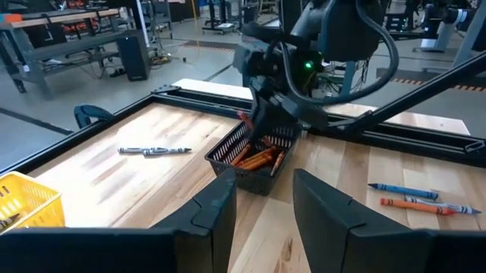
What's the horizontal offset of the orange-red crayon at <387, 202> from the tool tip in this view?
A) 0.196 m to the right B) 0.196 m to the left
A) 0.196 m to the right
For the orange crayon at <247, 148>, what's the left/right correction for the gripper, in m?
0.007 m to the left
Give the distance from the end effector fingertips to the yellow bin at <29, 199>.
A) 0.213 m B) 0.403 m
B) 0.403 m
Where is the grey crayon at <465, 209> relative to my fingertips, in my own frame?
A) 0.294 m to the right, then 0.152 m down, then 0.187 m forward B) 0.294 m to the right, then 0.152 m up, then 0.187 m forward C) 0.294 m to the left, then 0.152 m up, then 0.187 m forward D) 0.294 m to the left, then 0.152 m down, then 0.187 m forward
A) 0.294 m to the right, then 0.152 m down, then 0.187 m forward
